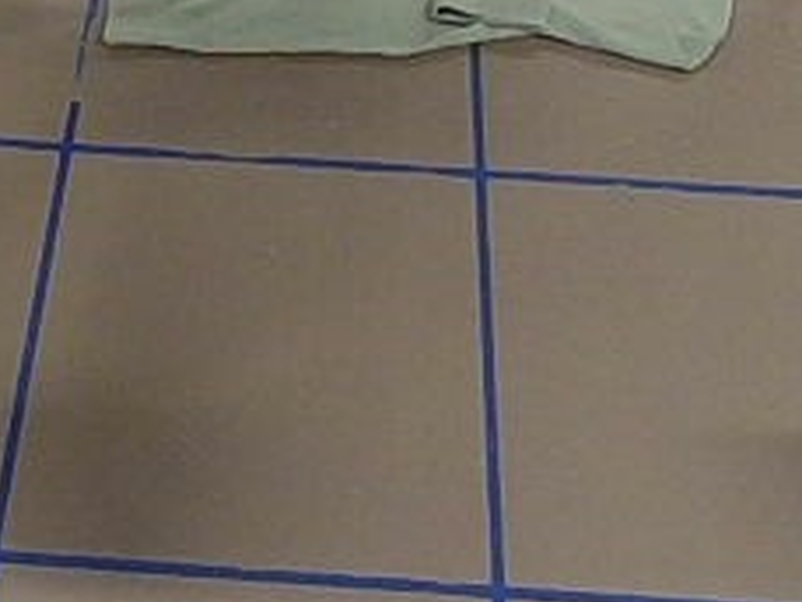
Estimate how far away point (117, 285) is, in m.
1.161
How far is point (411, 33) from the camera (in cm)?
133.8
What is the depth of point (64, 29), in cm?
133.9
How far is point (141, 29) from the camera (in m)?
1.328
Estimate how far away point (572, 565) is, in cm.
101.7
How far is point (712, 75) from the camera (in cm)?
130.7
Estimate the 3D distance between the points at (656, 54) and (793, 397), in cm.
38.0
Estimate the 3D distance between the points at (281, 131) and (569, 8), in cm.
33.2
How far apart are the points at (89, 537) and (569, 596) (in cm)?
37.8
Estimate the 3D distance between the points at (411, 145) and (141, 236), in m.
0.279
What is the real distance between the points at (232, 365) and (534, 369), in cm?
26.0
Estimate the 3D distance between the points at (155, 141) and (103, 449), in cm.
32.3
